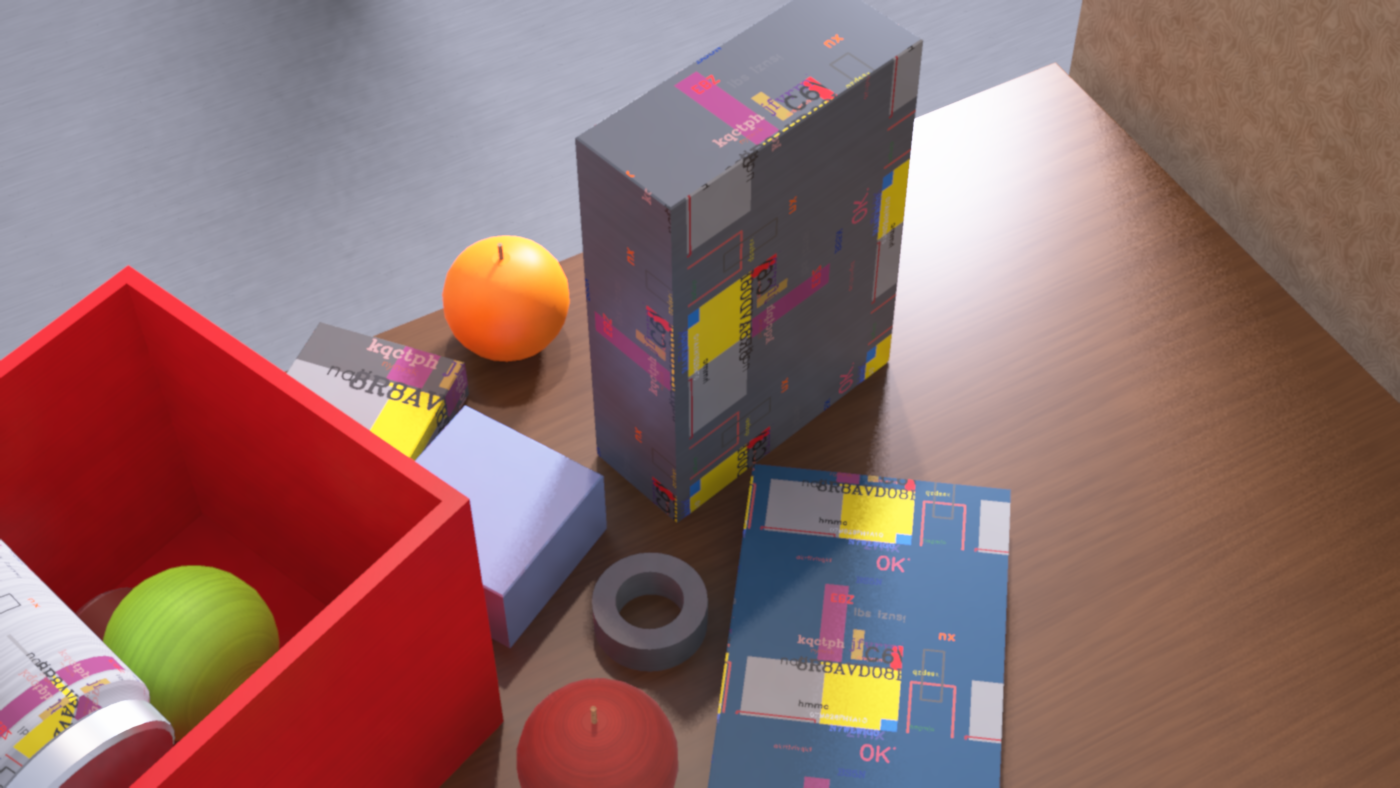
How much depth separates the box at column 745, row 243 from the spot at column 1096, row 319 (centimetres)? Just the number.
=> 19.4
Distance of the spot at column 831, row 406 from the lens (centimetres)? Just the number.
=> 103.6
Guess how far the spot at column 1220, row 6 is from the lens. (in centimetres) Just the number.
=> 107.8
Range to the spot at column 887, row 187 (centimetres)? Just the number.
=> 94.2
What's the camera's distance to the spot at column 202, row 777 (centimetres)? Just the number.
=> 73.0
